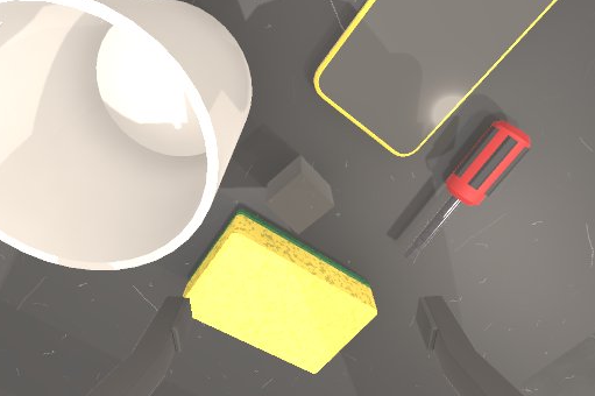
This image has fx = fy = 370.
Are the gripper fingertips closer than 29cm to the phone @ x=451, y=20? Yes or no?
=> Yes
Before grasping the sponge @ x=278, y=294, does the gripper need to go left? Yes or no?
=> Yes
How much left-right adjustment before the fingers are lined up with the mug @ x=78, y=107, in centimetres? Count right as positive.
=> -10.2
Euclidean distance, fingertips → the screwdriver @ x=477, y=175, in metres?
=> 0.123
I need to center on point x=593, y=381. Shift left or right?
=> right
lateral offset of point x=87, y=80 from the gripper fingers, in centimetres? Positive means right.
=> -10.2
